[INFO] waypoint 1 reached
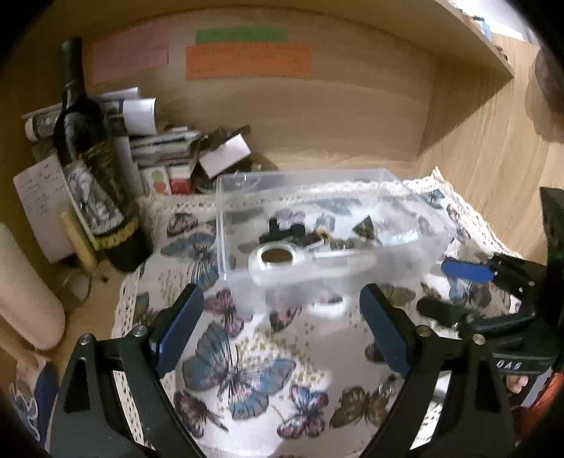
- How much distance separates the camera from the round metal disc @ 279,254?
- Approximately 21.2 centimetres
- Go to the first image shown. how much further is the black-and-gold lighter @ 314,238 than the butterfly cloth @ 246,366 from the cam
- Approximately 10.5 centimetres
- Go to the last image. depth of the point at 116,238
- Approximately 19.3 centimetres
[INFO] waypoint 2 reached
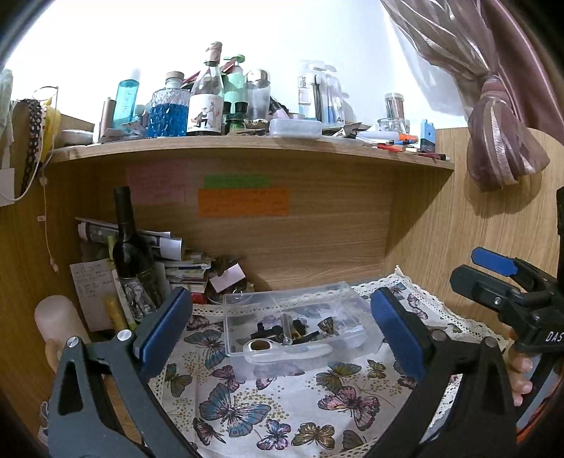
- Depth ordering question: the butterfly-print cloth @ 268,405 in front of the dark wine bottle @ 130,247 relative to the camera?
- Yes
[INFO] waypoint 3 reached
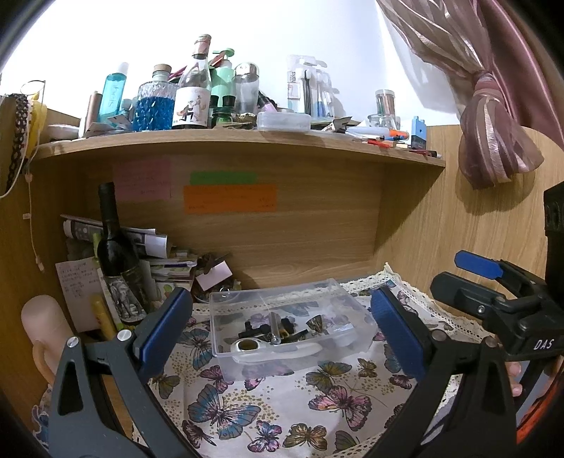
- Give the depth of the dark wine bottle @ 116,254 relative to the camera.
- Approximately 24.7 centimetres
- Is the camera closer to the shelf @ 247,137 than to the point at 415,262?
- Yes
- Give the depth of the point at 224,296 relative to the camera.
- Approximately 38.6 centimetres
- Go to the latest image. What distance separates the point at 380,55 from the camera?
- Approximately 48.1 centimetres
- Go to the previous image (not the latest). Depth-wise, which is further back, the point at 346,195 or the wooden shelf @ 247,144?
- The point at 346,195
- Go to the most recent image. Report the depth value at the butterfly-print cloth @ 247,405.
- Approximately 21.9 centimetres
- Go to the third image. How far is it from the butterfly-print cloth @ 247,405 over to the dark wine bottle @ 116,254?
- Approximately 28.2 centimetres
